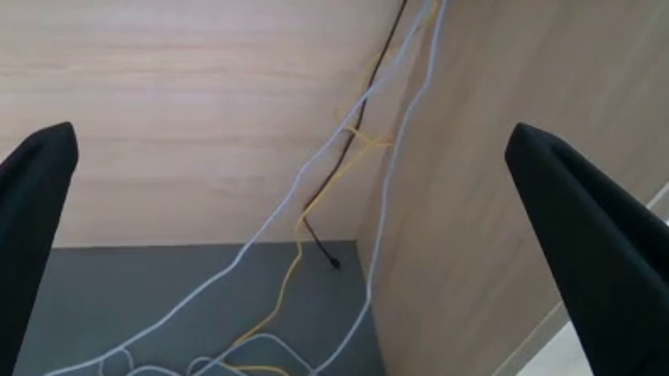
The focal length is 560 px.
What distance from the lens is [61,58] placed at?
30.10 inches

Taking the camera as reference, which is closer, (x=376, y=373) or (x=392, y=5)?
(x=392, y=5)

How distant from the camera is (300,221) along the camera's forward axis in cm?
112.2

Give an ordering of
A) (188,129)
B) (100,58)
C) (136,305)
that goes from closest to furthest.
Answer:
(100,58) → (188,129) → (136,305)

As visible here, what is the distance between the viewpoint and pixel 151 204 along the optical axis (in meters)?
1.019

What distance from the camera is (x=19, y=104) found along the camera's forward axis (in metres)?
0.807

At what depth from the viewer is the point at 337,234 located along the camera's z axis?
46.18 inches

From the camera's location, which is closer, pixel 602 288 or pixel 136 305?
pixel 602 288

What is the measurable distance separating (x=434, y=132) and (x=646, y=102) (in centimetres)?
36.1

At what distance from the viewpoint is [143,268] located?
1.068 m

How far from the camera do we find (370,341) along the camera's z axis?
107.8cm

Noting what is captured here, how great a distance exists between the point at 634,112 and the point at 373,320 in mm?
697

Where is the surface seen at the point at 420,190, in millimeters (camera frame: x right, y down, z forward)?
(127, 6, 885)

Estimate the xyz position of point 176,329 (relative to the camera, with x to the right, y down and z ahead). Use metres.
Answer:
(-0.287, 0.260, 1.014)

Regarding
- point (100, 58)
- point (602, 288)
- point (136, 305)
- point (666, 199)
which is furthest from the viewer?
point (136, 305)

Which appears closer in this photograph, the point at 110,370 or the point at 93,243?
the point at 110,370

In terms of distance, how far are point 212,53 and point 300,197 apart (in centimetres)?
35.6

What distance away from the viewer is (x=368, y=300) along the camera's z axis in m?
1.118

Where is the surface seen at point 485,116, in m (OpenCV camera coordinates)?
(0.177, -0.085, 0.711)

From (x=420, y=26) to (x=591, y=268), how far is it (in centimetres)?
75.2

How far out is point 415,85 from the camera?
887 mm

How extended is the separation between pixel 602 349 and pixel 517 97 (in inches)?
22.74

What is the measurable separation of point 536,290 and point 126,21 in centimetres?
60.4
